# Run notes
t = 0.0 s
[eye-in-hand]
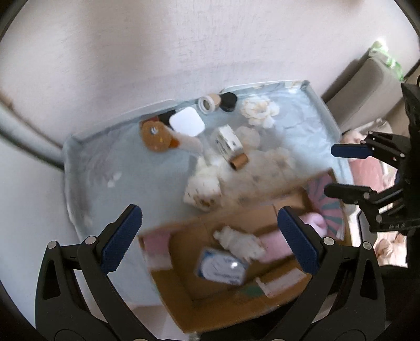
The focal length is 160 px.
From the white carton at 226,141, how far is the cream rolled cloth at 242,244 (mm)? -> about 176 millimeters
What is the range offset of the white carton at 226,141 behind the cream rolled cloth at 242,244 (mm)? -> about 47 millimeters
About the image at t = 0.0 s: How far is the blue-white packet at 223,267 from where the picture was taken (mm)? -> about 232 millimeters
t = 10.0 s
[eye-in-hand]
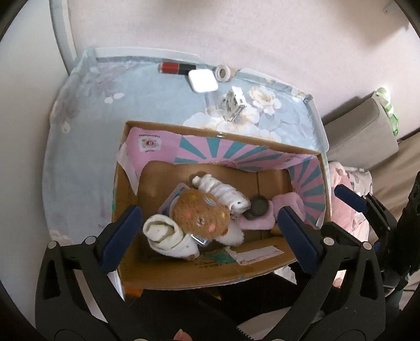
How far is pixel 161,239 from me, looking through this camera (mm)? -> about 166 millimeters
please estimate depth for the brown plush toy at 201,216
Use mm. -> about 179 millimeters
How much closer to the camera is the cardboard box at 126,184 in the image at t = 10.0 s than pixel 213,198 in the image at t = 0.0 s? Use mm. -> 113 millimeters
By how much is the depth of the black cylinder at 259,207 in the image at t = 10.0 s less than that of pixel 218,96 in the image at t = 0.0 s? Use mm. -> 51 millimeters
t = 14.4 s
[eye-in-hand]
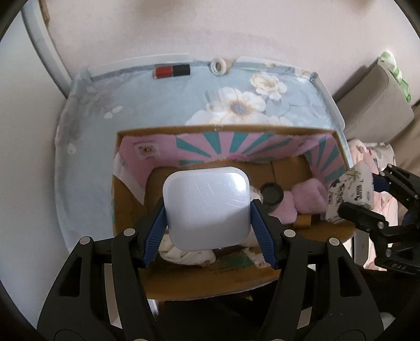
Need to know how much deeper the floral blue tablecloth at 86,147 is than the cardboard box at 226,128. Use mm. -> about 72 millimeters
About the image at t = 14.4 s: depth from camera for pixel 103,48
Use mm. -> about 211 millimeters
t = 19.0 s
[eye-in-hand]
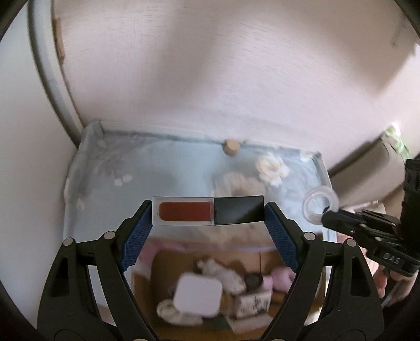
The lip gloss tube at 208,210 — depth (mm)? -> about 105 millimeters
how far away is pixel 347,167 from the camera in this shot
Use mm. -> about 464 millimeters
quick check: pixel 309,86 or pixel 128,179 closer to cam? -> pixel 309,86
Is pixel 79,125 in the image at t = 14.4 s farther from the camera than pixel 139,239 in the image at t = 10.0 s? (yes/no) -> yes
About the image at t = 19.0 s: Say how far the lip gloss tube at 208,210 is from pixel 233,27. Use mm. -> about 228 millimeters
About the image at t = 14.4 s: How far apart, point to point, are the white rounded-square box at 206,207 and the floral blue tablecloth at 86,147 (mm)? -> about 257 millimeters
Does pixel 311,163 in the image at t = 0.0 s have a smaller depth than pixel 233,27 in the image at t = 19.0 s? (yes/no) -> no
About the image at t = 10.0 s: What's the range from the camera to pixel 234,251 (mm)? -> about 217 millimeters
